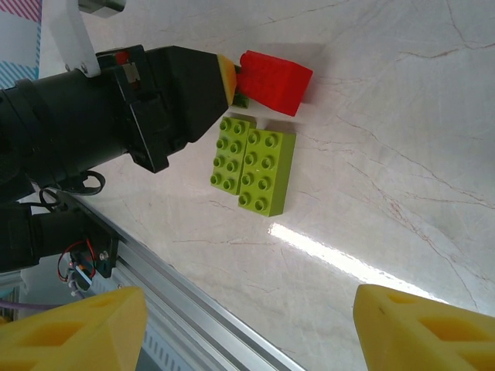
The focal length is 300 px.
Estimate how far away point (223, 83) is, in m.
0.20
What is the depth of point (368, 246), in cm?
20.1
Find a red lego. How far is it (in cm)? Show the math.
Location: (274, 81)
Endpoints: (261, 103), (279, 58)
Apparent size = √((279 − 261)² + (103 − 58)²) = 48 px
Real size ≈ 3.3 cm
Depth = focal length × real size / apparent size = 300 × 3.3 / 48 = 20.6 cm
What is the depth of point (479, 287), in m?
0.17
